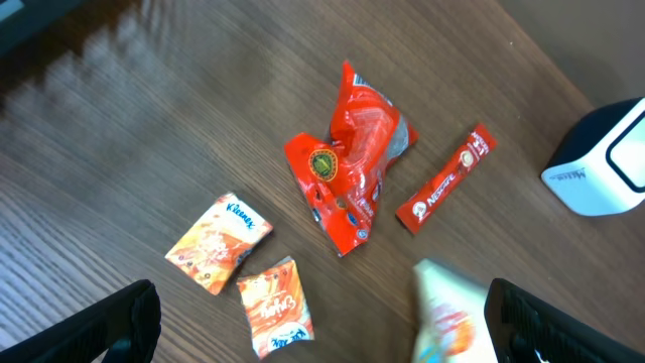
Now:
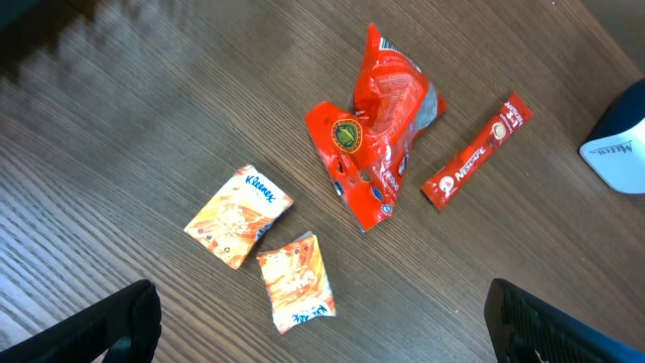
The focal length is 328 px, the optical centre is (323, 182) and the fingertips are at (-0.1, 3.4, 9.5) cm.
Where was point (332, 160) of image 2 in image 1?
[309, 188]
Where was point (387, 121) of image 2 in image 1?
[360, 151]
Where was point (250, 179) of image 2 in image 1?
[231, 207]
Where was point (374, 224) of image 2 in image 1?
[351, 248]
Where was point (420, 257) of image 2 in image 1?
[396, 280]
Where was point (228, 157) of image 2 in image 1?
[210, 185]
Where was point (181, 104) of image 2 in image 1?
[166, 134]
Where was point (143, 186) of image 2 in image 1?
[126, 214]
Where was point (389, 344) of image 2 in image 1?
out of view
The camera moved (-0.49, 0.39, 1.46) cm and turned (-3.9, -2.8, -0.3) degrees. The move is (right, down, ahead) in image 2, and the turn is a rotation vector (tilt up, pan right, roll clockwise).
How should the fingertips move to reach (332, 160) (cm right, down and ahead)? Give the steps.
In image 1: (309, 188)
Lens distortion: small
Corrected for the turn = (309, 188) rotated by (3.9, 2.8, 0.3) degrees = (325, 166)
Shift in x = 325 - 332 = -7 px, too small to triangulate
Estimated depth ≈ 27.5 cm
Right of the camera = (x - centre x) · depth / focal length = (332 - 323) · 27.5 / 328 = 0.8 cm
Down from the camera = (y - centre y) · depth / focal length = (160 - 182) · 27.5 / 328 = -1.8 cm
Offset = (right, down, depth) - fingertips = (0.8, -1.8, 27.5) - (-0.1, 3.4, 9.5) = (0.9, -5.2, 18.0) cm
Between the fingers? no
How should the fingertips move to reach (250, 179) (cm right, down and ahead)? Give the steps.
In image 1: (231, 207)
Lens distortion: small
Corrected for the turn = (231, 207) rotated by (3.9, 2.8, 0.3) degrees = (248, 184)
Shift in y = 184 - 179 = 5 px, too small to triangulate
Estimated depth ≈ 25.9 cm
Right of the camera = (x - centre x) · depth / focal length = (250 - 323) · 25.9 / 328 = -5.8 cm
Down from the camera = (y - centre y) · depth / focal length = (179 - 182) · 25.9 / 328 = -0.2 cm
Offset = (right, down, depth) - fingertips = (-5.8, -0.2, 25.9) - (-0.1, 3.4, 9.5) = (-5.7, -3.6, 16.4) cm
Between the fingers? no
